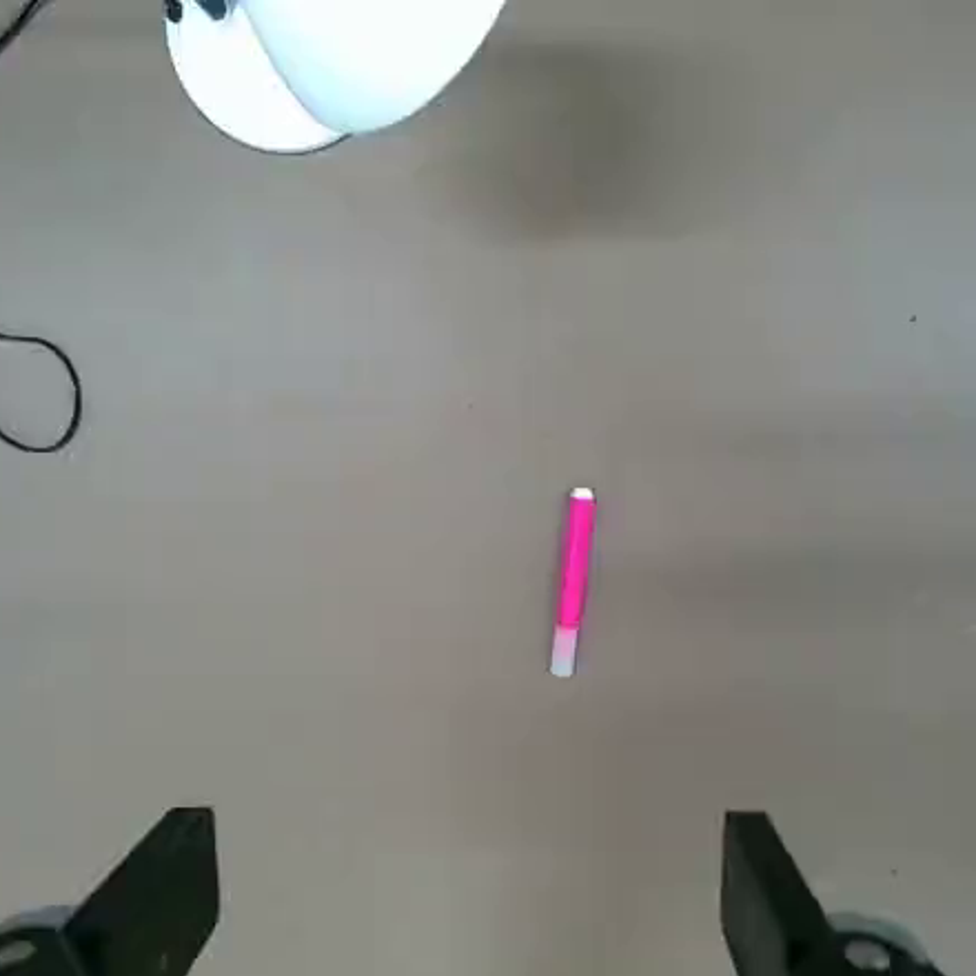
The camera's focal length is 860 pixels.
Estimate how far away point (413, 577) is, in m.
0.605
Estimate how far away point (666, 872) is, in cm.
65.0
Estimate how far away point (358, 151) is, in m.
0.551
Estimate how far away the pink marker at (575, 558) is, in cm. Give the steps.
True span ≈ 13.5 cm
Opposite edges: (561, 677), (584, 488)
Span in pixels = √((584 - 561)² + (677 - 488)²) = 190 px
Distance = focal length · true span / span in pixels = 860 · 13.5 / 190 = 61.1 cm
